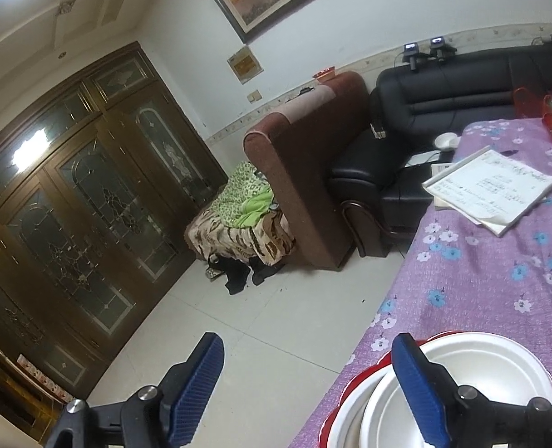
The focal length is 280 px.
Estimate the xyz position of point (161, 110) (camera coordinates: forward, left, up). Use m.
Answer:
(2.833, 1.321, 1.317)

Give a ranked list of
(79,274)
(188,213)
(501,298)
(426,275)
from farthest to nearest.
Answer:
(188,213), (79,274), (426,275), (501,298)

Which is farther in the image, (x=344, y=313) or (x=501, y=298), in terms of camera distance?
(x=344, y=313)

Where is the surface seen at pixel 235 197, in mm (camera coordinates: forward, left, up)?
(2145, 310, 211)

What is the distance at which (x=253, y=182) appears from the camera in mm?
1925

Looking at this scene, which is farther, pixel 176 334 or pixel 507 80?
pixel 176 334

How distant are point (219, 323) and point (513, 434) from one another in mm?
1927

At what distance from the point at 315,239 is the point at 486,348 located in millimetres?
1358

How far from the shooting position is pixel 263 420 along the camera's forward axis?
40.99 inches

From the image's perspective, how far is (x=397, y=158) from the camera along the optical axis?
1.311 metres

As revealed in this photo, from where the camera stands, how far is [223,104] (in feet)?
8.786

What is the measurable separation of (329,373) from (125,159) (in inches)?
107.58

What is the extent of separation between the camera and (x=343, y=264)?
160.5cm

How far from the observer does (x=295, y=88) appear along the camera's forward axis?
81.40 inches

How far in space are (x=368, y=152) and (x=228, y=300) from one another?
138.9 centimetres

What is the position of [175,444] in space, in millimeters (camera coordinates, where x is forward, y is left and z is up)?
(57, 31, -60)

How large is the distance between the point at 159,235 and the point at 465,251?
2.937 m

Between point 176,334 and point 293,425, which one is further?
point 176,334

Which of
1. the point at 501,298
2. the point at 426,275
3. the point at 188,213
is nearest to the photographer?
the point at 501,298

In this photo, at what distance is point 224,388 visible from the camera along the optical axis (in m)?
1.313

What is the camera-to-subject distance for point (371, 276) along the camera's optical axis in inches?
55.29

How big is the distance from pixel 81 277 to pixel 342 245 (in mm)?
2445

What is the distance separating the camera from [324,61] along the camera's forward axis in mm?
1754
